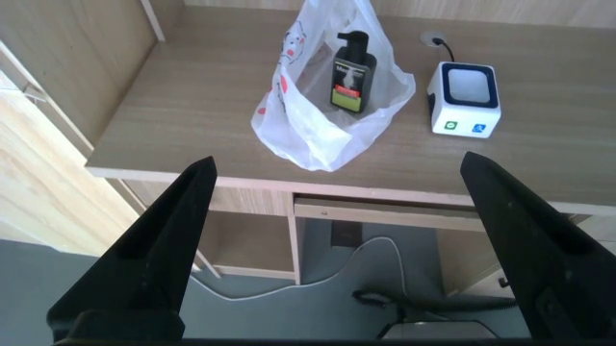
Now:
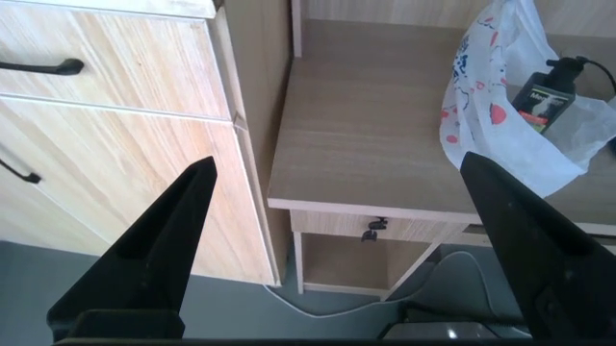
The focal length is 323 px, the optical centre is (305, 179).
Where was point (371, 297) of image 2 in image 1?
[286, 281]
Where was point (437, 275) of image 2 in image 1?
[355, 260]
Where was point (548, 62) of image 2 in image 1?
[339, 36]
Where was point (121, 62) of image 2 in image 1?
out of view
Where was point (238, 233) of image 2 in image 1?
[113, 210]
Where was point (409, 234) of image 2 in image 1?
[249, 206]
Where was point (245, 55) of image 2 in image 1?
[23, 27]
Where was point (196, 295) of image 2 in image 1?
hidden
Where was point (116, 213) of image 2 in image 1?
out of view
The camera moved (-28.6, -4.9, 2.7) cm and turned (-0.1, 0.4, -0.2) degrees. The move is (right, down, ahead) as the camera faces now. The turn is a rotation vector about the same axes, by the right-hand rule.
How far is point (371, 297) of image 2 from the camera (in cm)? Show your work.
Match in image 1: (286, 281)
Lens distortion: small
Corrected for the turn = (286, 281) rotated by (0.1, -0.4, 0.2) degrees = (283, 280)
Parallax in x = 283 - 371 = -88 px
Pixels from centre = 283 - 305 = -22 px
Depth = (focal length * move right - pixels from centre * move ahead) / parallax = (323 * (-28.6) - (-22) * 2.7) / (-88) = (-9237.8 - (-59.4)) / (-88) = -9178.4 / (-88) = 104.3 cm
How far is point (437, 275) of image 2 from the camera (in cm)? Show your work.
Match in image 1: (355, 260)
Lens distortion: small
Corrected for the turn = (355, 260) rotated by (0.1, -0.4, 0.2) degrees = (352, 259)
Parallax in x = 352 - 437 = -85 px
Pixels from centre = 352 - 305 = 47 px
Depth = (focal length * move right - pixels from centre * move ahead) / parallax = (323 * (-28.6) - 47 * 2.7) / (-85) = (-9237.8 - 126.9) / (-85) = -9364.7 / (-85) = 110.2 cm
